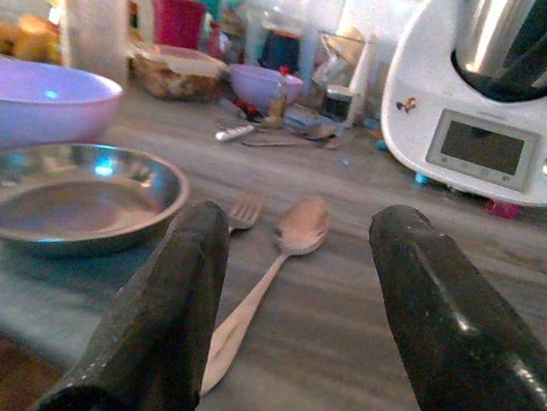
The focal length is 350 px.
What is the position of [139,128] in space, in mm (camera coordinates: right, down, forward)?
(-165, -89, 426)

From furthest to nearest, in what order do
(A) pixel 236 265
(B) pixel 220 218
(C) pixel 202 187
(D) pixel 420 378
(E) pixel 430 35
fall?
(E) pixel 430 35 > (C) pixel 202 187 > (A) pixel 236 265 > (B) pixel 220 218 > (D) pixel 420 378

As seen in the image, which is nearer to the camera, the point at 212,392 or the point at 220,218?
the point at 220,218

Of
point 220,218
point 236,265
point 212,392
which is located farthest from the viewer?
point 236,265

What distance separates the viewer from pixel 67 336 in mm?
163

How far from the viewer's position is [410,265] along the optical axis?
0.07 meters

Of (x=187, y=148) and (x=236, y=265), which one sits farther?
(x=187, y=148)

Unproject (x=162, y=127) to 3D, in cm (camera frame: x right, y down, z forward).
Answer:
(-14.4, -9.6, 45.0)

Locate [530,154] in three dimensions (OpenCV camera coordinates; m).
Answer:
(0.321, -0.058, 0.428)

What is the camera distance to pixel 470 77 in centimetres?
47.6

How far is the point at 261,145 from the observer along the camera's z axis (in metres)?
0.47

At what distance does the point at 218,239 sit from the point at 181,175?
0.20 metres

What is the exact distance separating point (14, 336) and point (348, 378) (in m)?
0.17

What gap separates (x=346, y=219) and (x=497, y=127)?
0.913 ft

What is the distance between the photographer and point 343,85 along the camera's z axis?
0.67 metres

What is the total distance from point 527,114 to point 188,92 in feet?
1.62

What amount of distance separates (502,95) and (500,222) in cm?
17.8

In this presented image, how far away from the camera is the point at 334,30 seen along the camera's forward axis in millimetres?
699

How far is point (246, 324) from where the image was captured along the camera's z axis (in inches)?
7.37

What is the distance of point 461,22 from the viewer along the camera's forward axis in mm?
497

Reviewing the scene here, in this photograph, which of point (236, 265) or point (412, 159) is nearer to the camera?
point (236, 265)

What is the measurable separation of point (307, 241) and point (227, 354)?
0.11 metres

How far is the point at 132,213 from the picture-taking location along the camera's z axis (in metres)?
0.26
